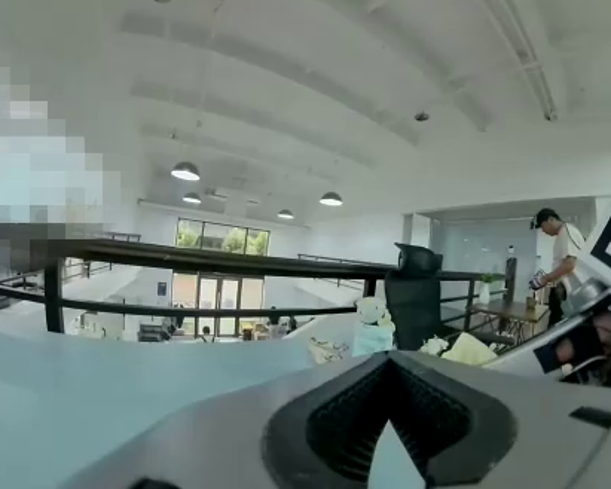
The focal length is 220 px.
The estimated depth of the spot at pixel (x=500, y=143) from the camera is 8.8 feet.
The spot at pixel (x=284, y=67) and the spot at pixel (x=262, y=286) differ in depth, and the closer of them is the spot at pixel (x=284, y=67).
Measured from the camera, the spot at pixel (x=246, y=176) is 20.8 feet away.
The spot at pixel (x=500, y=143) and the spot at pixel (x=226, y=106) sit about 16.2 feet from each other.
